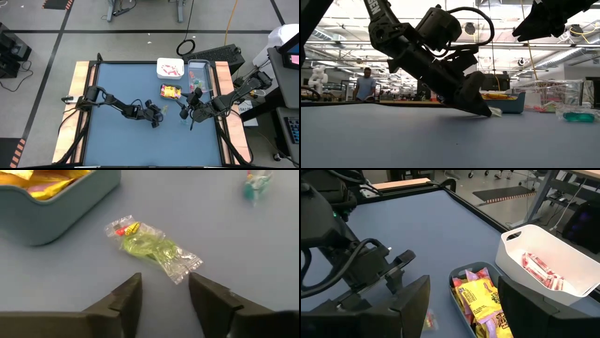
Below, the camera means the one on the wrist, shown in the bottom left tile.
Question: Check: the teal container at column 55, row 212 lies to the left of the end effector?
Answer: Yes

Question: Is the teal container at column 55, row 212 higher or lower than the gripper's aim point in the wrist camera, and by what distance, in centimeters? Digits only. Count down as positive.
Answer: -4.7

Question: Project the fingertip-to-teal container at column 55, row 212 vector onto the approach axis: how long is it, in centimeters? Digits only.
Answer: 2.5

